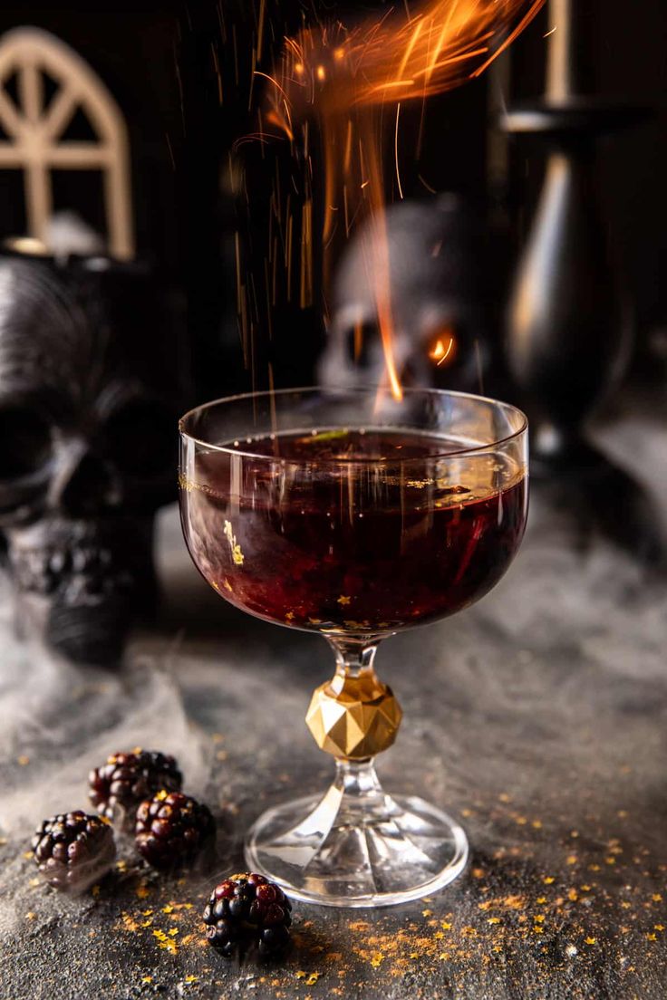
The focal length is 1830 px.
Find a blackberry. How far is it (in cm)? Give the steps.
Position in the image: (131, 783)
Endpoints: (92, 803), (175, 761)
Size in the image = sqrt((175 - 92)^2 + (803 - 761)^2) = 93 px
Physical size ≈ 2.6 cm
Depth = focal length * physical size / size in the image = 1830 * 2.6 / 93 = 51.2 cm
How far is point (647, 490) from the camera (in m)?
0.739
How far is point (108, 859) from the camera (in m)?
0.479
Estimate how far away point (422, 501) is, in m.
0.439
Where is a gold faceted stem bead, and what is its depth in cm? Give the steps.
Position in the image: (354, 716)
Endpoints: (306, 720), (401, 711)
Size in the image = sqrt((401 - 306)^2 + (720 - 711)^2) = 95 px
Physical size ≈ 2.5 cm
Depth = focal length * physical size / size in the image = 1830 * 2.5 / 95 = 48.2 cm
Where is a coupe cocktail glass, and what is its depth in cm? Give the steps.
Position in the image: (355, 580)
Endpoints: (351, 392), (359, 904)
Size in the image = sqrt((359 - 351)^2 + (904 - 392)^2) = 512 px
Physical size ≈ 12.9 cm
Depth = focal length * physical size / size in the image = 1830 * 12.9 / 512 = 46.1 cm
